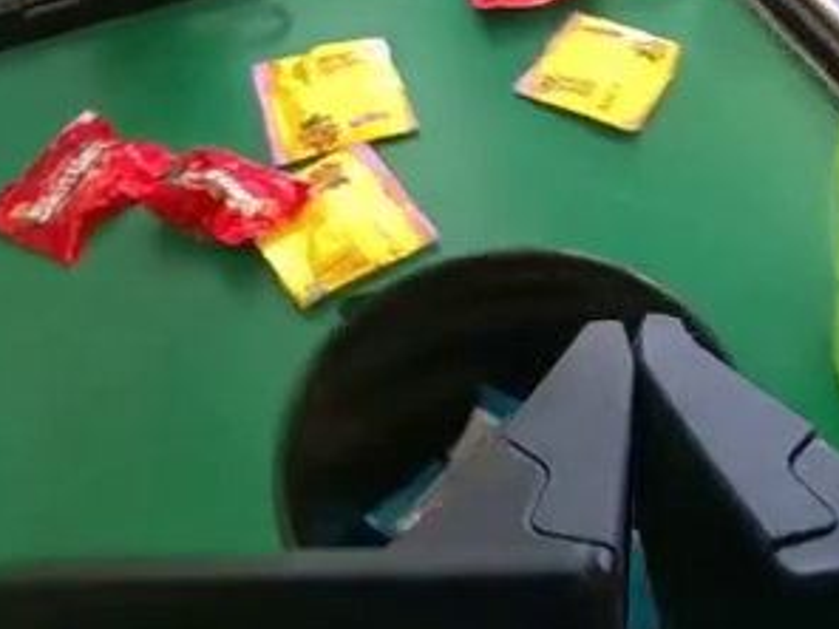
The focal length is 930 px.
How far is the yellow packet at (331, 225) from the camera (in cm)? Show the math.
Actual size ≈ 7.7 cm
Edges: (267, 262), (400, 187)
Size in pixels = √((400 − 267)² + (262 − 187)²) = 153 px
Depth = focal length × actual size ÷ size in pixels = 930 × 7.7 ÷ 153 = 46.8 cm
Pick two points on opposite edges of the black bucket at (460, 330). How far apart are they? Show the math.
Actual size ≈ 12.8 cm
Edges: (281, 458), (638, 278)
Size in pixels = √((638 − 281)² + (458 − 278)²) = 400 px
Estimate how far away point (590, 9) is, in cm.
58.9
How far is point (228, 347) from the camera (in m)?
0.43
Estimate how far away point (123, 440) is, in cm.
40.1
